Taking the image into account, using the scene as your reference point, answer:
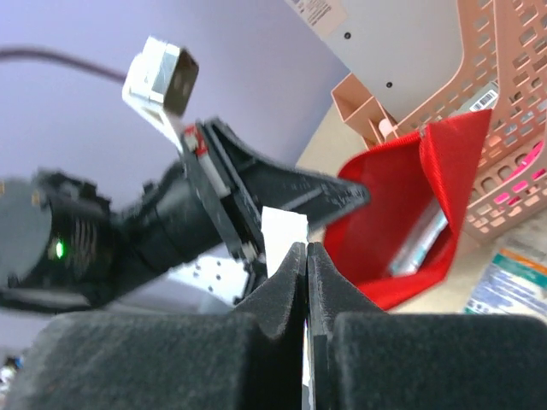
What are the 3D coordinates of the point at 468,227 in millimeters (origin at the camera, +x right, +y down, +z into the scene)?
(217, 25, 392)

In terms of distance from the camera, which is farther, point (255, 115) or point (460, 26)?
point (255, 115)

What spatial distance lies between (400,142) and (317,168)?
48.3 centimetres

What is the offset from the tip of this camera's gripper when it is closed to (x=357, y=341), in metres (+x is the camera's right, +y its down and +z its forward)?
(-0.006, -0.005, -0.116)

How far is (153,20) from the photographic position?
59.1 centimetres

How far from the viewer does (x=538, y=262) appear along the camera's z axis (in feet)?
1.207

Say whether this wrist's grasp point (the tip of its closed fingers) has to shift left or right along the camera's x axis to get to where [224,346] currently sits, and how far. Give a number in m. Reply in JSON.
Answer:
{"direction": "left", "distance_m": 0.018}

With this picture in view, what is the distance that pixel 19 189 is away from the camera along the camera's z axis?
0.636 feet

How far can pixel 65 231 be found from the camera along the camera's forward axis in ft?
0.632

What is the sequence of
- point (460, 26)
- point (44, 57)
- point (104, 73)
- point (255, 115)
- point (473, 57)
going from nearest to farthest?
point (460, 26)
point (473, 57)
point (44, 57)
point (104, 73)
point (255, 115)

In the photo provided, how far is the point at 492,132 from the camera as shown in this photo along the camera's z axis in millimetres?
399

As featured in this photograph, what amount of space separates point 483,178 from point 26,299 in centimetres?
46.9

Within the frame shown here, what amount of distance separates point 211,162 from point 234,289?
11.24 inches

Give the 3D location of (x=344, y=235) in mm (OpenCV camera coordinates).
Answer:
(53, 23, 272)

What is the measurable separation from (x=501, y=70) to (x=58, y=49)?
57.5cm

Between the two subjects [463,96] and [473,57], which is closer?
[473,57]

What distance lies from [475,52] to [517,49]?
0.092 meters

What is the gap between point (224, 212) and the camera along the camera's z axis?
237 millimetres

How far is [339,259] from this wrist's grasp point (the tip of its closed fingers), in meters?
0.131

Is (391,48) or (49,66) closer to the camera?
(391,48)

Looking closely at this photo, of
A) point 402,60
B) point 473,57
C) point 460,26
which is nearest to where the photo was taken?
point 460,26

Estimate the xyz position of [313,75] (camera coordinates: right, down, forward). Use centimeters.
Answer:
(8.0, -25.6, 73.4)

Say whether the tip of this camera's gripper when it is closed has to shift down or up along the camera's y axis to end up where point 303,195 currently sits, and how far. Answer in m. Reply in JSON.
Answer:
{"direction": "up", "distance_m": 0.024}

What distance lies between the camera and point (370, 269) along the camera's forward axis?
27.1 centimetres

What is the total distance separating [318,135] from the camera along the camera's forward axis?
0.750 m

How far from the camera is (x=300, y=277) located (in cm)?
10.4

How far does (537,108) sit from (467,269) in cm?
19.9
